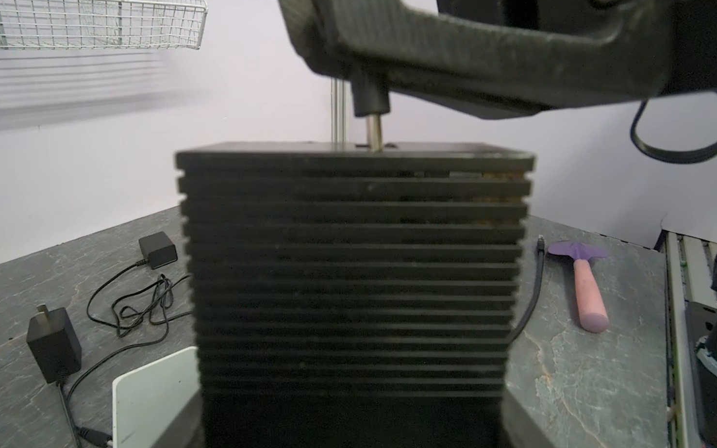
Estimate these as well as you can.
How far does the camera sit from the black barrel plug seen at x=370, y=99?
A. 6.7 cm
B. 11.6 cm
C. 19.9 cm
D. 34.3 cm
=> A
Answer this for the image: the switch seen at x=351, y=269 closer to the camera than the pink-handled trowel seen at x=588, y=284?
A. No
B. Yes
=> B
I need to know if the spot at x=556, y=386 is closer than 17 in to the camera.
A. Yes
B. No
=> A
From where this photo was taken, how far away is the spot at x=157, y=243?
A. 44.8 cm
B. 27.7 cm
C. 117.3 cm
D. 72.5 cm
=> A
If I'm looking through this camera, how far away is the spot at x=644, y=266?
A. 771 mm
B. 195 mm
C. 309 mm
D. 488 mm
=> D
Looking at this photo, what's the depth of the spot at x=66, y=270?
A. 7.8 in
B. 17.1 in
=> B
